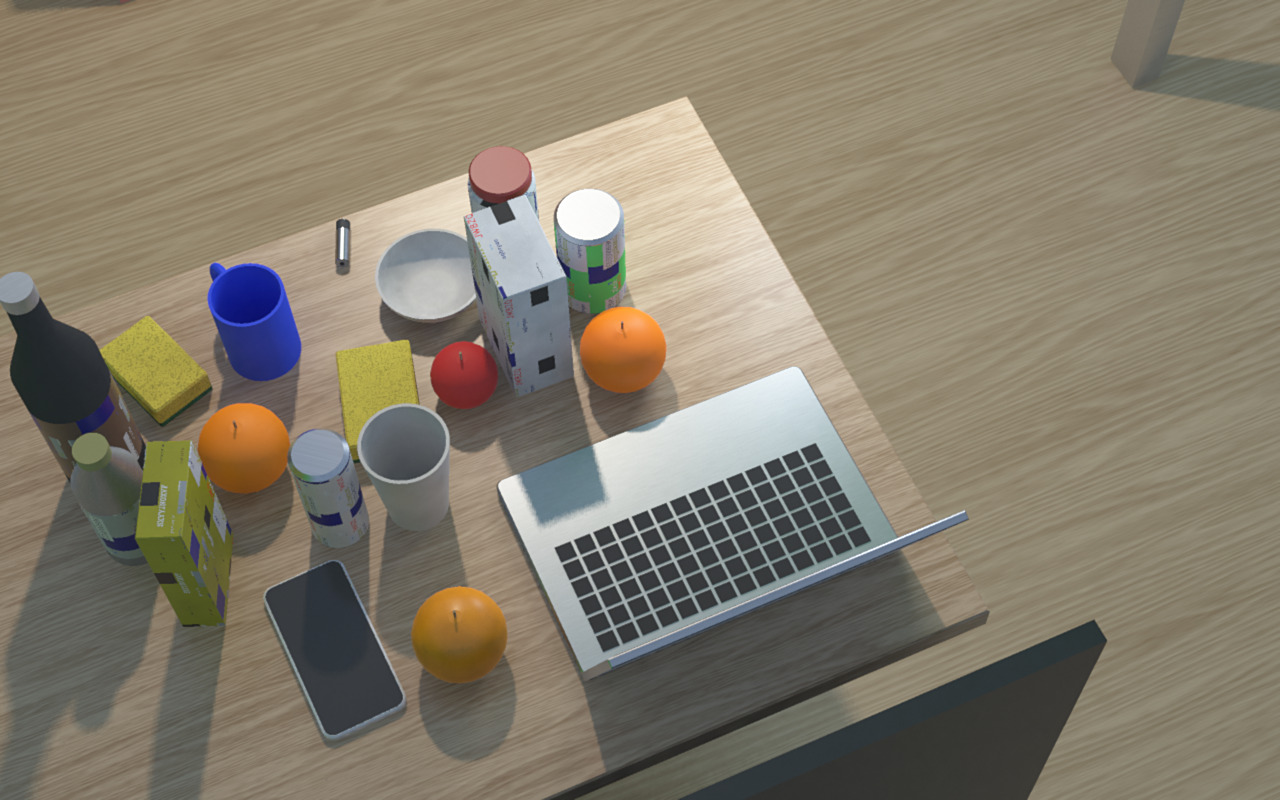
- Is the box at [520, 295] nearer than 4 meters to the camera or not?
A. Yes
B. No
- A
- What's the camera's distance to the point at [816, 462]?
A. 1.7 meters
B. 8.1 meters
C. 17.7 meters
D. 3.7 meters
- A
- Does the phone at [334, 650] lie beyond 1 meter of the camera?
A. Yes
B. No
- A
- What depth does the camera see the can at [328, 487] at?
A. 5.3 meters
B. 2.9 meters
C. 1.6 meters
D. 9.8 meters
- C
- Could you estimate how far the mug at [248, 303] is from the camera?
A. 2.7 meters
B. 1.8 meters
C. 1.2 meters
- B
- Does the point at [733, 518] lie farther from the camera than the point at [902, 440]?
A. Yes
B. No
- B
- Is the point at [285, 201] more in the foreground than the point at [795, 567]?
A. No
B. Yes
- A
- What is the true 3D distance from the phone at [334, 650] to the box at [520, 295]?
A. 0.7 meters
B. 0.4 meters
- B
